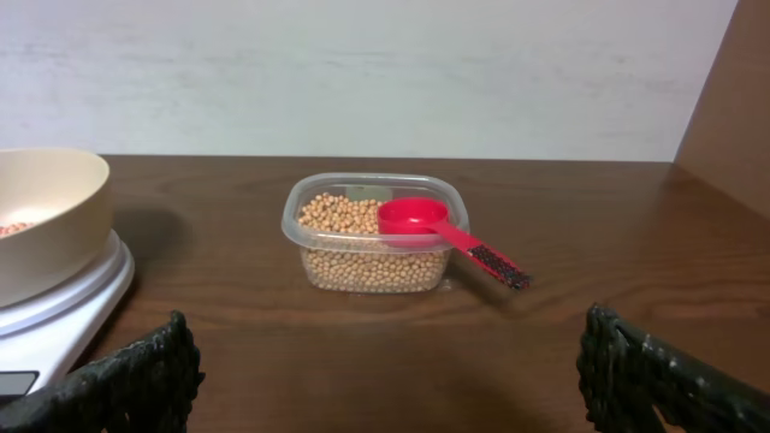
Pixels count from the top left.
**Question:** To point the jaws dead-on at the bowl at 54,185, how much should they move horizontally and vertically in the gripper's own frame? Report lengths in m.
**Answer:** left: 0.296 m; down: 0.050 m

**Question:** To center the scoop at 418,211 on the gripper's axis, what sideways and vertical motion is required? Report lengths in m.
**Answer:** right: 0.032 m; down: 0.078 m

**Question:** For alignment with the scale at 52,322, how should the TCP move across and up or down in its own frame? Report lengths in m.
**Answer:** left: 0.239 m; down: 0.117 m

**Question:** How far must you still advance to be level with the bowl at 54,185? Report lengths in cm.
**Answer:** roughly 25.4 cm

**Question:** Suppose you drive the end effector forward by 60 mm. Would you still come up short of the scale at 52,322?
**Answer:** yes

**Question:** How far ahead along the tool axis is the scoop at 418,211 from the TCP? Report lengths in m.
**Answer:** roughly 0.262 m

